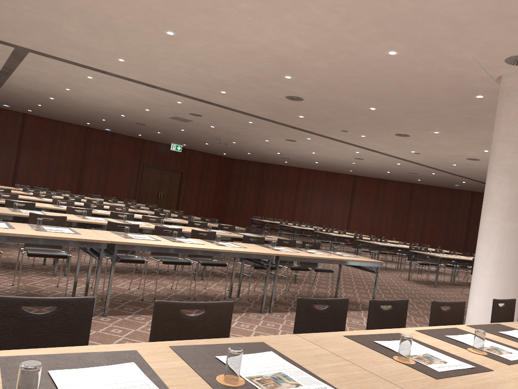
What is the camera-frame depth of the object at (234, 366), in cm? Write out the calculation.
Opposite edges: (236, 346), (231, 384)
Physical size across the view: about 13.3 cm
Size in pixels = sqrt((236 - 231)^2 + (384 - 346)^2) = 38 px
Focal length: about 450 px
Distance = focal length * physical size / size in pixels = 450 * 13.3 / 38 = 157.5 cm
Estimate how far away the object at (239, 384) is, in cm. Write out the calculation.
Opposite edges: (215, 378), (244, 383)
Physical size across the view: about 10.2 cm
Size in pixels = sqrt((244 - 215)^2 + (383 - 378)^2) = 29 px
Distance = focal length * physical size / size in pixels = 450 * 10.2 / 29 = 158.3 cm
